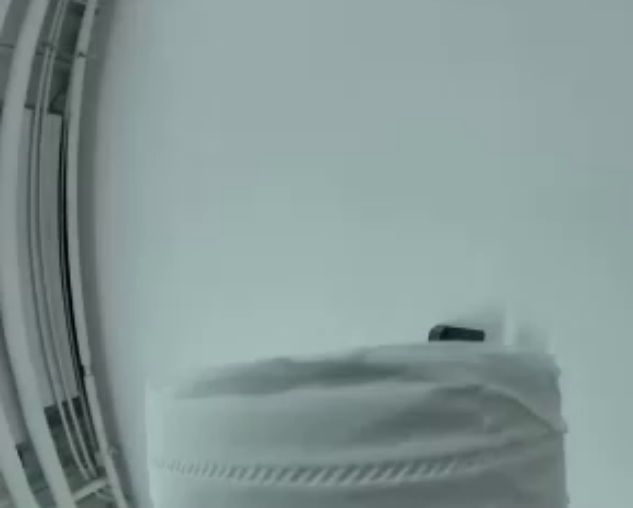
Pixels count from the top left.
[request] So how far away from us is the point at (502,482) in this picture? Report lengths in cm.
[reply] about 4.0 centimeters
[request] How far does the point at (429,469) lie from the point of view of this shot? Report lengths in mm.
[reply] about 41 millimeters
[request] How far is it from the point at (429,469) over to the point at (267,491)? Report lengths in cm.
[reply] about 2.6 centimeters
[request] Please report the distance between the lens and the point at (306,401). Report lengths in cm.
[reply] about 4.9 centimeters
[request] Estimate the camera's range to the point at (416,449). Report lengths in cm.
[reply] about 4.3 centimeters
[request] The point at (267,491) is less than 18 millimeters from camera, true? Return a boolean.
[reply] false
